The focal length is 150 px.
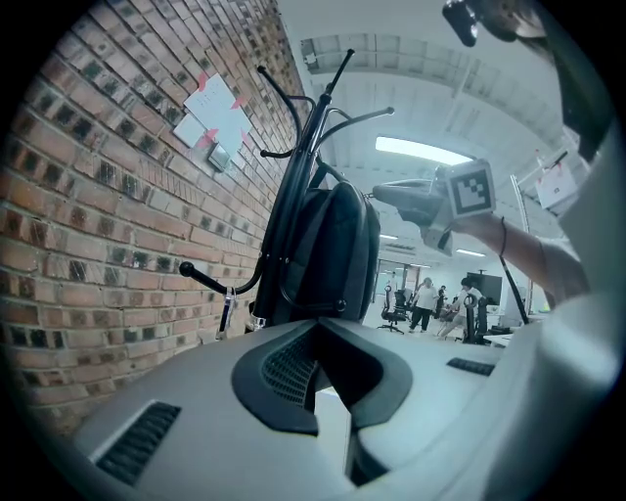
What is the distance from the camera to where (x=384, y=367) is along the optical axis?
0.167 ft

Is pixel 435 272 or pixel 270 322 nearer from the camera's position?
pixel 270 322

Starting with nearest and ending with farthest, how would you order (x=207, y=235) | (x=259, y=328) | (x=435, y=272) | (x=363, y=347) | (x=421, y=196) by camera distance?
(x=363, y=347), (x=421, y=196), (x=259, y=328), (x=207, y=235), (x=435, y=272)

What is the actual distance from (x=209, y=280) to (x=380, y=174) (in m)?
2.75

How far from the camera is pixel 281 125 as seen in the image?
0.75m

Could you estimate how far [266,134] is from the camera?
25.97 inches

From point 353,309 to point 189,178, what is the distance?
58.9cm

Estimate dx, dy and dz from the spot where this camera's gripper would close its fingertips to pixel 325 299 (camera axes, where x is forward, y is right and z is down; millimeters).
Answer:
(115, 8, 27)

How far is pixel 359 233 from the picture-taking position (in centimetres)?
22.9

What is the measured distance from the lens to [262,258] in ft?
0.80

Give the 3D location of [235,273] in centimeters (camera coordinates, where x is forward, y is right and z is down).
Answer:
(67.7, -39.6, 12.2)

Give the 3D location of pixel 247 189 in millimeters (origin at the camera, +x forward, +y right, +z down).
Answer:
(653, -325, -290)

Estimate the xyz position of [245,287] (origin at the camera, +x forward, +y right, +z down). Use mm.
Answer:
(225, -113, 63)

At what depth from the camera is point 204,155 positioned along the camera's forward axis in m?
0.39

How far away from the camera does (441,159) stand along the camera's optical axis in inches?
44.87

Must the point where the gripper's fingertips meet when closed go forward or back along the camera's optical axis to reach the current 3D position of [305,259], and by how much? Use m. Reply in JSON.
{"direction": "forward", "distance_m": 0.135}

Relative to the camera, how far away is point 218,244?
553 millimetres

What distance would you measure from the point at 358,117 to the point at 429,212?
0.29 meters

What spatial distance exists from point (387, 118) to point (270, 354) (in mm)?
2200

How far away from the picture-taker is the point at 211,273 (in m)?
0.54

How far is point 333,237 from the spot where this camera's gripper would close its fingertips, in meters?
0.15

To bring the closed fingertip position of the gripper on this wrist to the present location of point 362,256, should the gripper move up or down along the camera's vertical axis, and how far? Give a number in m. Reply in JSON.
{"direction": "up", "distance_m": 0.041}

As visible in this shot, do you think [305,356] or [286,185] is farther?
[286,185]

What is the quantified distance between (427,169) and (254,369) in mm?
2842

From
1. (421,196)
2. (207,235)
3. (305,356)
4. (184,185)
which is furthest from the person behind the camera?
(207,235)

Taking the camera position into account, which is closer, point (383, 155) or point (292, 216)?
point (292, 216)

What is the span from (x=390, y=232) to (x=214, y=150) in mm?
4190
